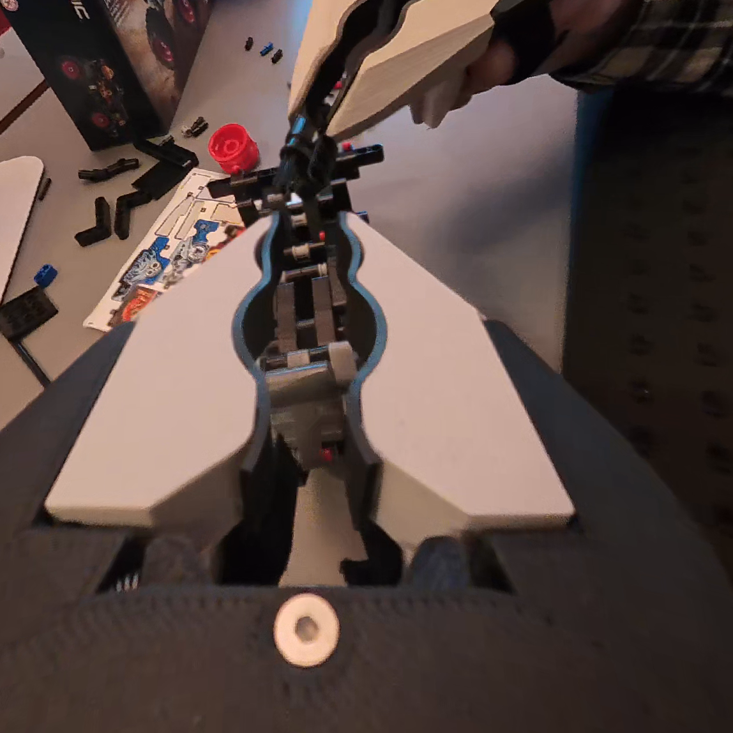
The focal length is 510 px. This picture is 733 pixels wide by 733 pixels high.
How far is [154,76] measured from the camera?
1.187 ft

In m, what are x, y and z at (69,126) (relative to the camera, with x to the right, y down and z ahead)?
(-0.276, -0.222, 0.414)

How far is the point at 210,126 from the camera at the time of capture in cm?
38.2

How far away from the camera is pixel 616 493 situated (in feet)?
0.241

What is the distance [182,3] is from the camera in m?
0.414

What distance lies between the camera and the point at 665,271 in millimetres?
246

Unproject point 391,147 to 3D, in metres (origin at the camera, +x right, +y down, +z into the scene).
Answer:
(0.016, -0.156, 0.342)

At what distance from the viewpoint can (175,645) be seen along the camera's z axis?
0.052m

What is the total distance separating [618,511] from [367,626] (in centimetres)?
3.6

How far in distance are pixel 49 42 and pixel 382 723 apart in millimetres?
430

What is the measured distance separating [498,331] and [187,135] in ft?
1.238

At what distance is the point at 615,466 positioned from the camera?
7.6cm

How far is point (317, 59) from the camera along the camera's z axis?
0.470ft

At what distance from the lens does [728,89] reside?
0.288 m

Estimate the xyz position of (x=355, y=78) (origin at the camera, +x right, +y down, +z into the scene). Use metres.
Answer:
(-0.004, -0.088, 0.144)
